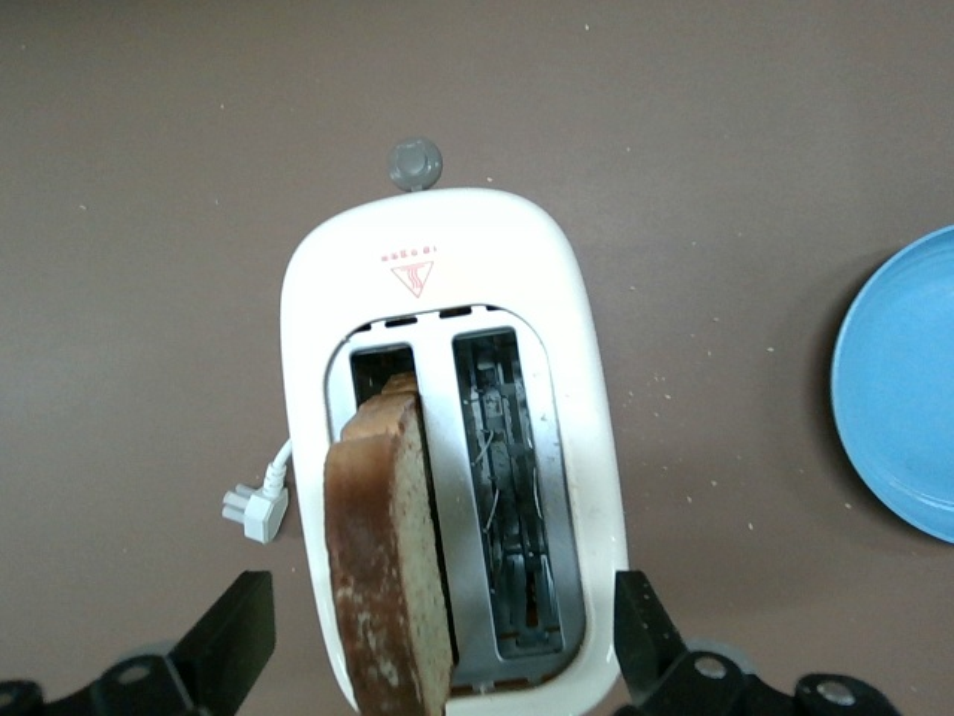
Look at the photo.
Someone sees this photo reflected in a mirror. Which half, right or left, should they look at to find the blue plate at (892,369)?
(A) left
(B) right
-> A
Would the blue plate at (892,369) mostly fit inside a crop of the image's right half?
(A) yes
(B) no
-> A
